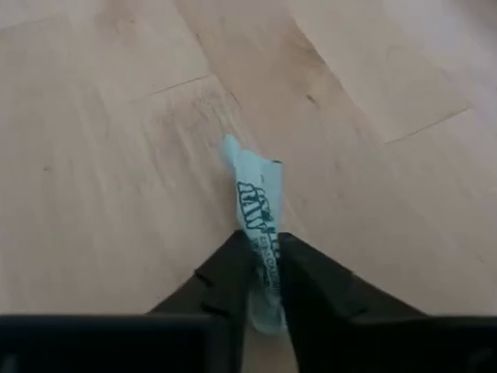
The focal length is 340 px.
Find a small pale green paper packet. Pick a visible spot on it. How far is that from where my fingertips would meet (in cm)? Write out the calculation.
Where the fingertips would meet: pixel (259, 245), depth ≈ 10.9 cm
Small pale green paper packet: pixel (259, 224), depth ≈ 9.2 cm
Ahead = object depth - fingertip depth = 9.2 - 10.9 = -1.7 cm
Right of the fingertips ≈ -0.2 cm
Down from the fingertips ≈ -0.9 cm
Distance = sqrt(ahead^2 + right^2 + down^2) = sqrt((-1.7)^2 + (-0.2)^2 + (-0.9)^2) = 1.9 cm
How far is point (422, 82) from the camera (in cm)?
12.4
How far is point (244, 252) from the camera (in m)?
0.089
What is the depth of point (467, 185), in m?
0.111
